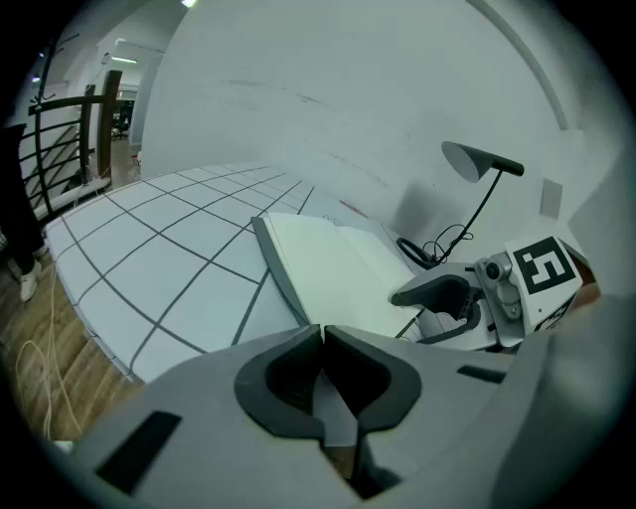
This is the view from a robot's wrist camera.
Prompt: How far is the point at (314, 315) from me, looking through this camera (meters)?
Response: 0.134

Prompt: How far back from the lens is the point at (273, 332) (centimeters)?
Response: 10.2

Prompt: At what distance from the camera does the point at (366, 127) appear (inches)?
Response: 17.2

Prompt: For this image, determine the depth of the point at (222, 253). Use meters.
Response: 0.134

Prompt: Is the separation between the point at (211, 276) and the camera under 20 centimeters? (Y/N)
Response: Y.

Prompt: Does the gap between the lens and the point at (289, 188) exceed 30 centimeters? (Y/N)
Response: Y.

